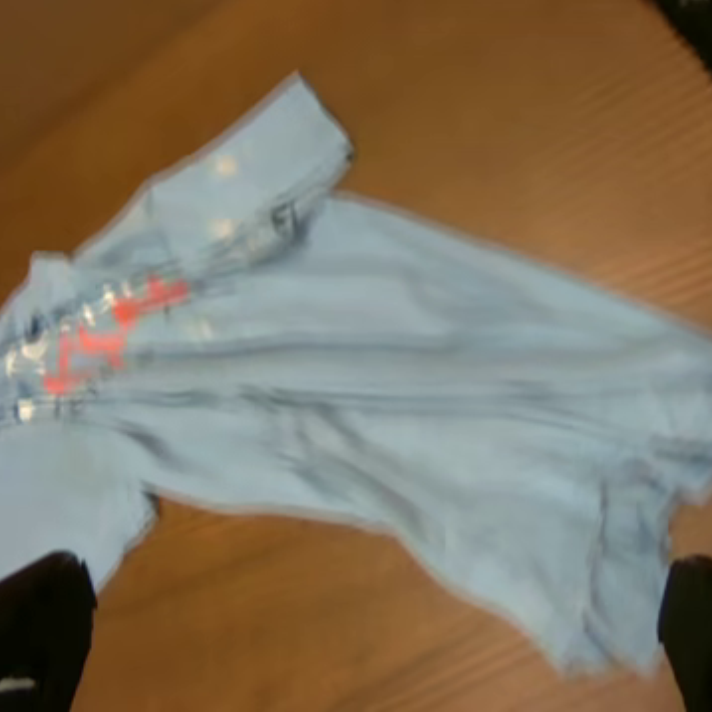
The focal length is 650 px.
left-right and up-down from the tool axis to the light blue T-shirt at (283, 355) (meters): left by 0.071, down by 0.130
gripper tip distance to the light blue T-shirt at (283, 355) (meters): 0.390
